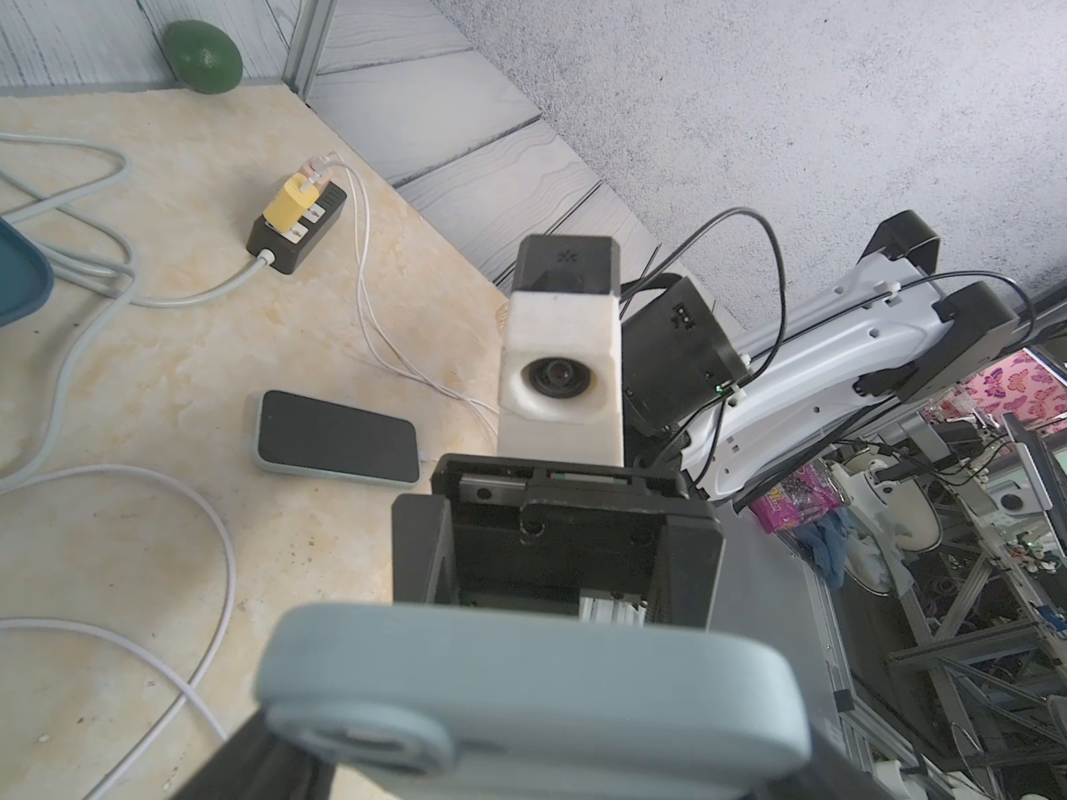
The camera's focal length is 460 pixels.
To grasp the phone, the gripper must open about seven centimetres.
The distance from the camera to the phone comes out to forty centimetres.
